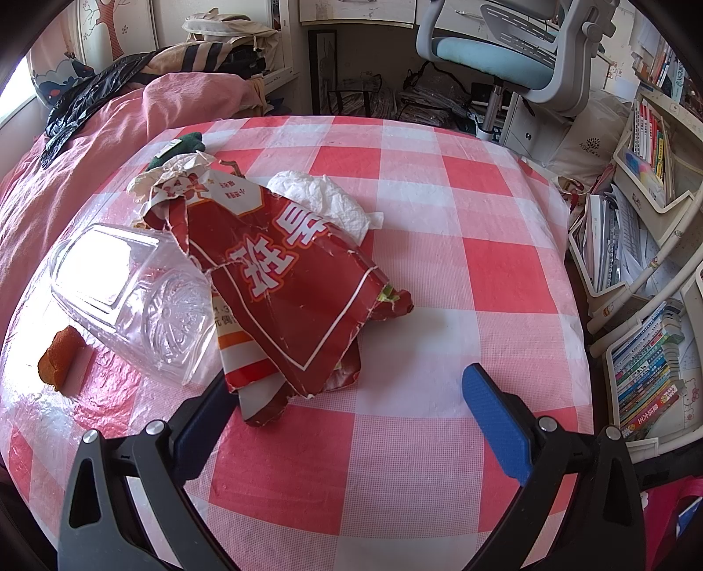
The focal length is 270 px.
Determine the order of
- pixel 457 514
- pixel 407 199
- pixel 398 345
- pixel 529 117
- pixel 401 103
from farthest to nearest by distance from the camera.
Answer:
1. pixel 401 103
2. pixel 529 117
3. pixel 407 199
4. pixel 398 345
5. pixel 457 514

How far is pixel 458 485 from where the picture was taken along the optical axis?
82mm

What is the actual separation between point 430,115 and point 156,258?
1304 mm

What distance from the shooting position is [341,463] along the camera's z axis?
91 millimetres

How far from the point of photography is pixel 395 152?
0.214 m

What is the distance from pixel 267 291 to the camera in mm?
102

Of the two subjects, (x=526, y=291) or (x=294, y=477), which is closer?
(x=294, y=477)

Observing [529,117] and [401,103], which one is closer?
[529,117]

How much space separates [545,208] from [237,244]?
30.5cm

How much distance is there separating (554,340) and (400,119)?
125.2 cm

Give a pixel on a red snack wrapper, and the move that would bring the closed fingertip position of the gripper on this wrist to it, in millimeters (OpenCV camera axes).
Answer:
(289, 289), offset (-26, -39, -21)

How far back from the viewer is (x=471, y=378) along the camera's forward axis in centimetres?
9.9

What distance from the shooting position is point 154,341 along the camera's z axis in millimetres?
87

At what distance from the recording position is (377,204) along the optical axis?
6.82 inches

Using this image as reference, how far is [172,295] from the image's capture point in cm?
9.3

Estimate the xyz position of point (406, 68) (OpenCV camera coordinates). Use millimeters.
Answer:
(283, -1171, 1009)

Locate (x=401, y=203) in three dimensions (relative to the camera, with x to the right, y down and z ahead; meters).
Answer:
(0.034, -0.062, 0.174)

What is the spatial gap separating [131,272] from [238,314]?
5.4 cm
